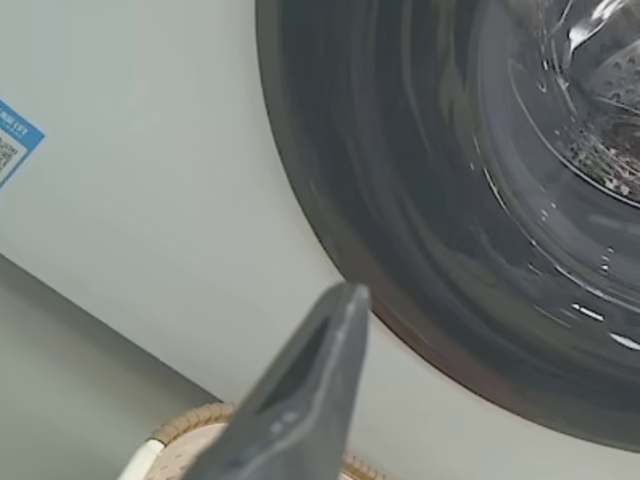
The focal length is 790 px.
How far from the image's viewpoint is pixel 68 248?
587 mm

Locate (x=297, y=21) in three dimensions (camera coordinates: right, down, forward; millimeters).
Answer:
(-9, -107, 405)

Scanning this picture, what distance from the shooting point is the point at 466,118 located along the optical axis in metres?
0.435

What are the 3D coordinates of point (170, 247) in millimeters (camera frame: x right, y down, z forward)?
(-94, 6, 556)

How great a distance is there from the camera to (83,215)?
0.564 m

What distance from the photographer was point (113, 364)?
2.100 feet

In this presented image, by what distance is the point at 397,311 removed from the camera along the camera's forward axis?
0.484 metres

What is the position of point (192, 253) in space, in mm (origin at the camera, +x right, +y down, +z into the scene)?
(-80, 10, 553)

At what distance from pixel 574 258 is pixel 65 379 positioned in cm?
37.2

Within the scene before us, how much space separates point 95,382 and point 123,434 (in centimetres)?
4.3

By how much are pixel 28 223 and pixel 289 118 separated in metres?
0.234

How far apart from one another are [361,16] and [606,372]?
0.264 m

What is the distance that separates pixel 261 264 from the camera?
542mm

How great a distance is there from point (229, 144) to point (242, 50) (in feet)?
0.202

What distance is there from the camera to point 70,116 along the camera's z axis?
0.518m

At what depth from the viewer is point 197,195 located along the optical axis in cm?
52.3

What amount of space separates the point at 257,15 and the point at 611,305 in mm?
263

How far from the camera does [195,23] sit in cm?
45.2
